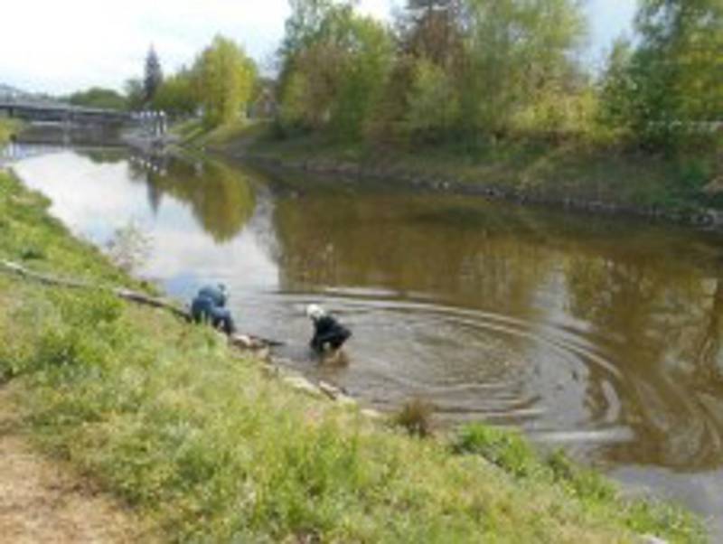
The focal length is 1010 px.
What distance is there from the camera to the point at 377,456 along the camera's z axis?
1046 centimetres

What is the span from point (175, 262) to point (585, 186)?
3247 centimetres

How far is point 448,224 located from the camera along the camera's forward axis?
1868 inches

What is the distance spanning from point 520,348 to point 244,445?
558 inches

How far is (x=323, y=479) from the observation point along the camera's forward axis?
891cm

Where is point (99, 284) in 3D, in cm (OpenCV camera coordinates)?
(-526, 25, 2030)

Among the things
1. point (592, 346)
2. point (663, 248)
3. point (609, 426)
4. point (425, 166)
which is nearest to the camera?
point (609, 426)

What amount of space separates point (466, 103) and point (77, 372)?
62394 millimetres

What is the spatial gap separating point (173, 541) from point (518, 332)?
56.3ft

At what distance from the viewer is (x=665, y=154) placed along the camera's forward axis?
5903 cm

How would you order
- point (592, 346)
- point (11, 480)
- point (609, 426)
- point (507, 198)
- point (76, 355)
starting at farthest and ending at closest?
1. point (507, 198)
2. point (592, 346)
3. point (609, 426)
4. point (76, 355)
5. point (11, 480)

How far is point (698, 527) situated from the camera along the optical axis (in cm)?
1279

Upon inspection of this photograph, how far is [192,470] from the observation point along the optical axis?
29.3 feet

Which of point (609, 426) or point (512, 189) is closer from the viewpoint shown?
point (609, 426)

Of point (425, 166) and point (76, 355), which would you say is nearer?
point (76, 355)

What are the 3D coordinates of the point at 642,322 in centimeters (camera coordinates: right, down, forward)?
(747, 134, 2686)

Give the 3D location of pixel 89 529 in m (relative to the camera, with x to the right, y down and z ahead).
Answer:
(-2.23, 2.12, 8.27)

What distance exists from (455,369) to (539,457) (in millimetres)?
6071

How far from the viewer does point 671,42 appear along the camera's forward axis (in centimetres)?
5934

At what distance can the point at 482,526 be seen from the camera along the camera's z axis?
364 inches

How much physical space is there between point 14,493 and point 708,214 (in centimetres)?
4761

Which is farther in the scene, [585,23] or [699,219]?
[585,23]

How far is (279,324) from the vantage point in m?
24.2
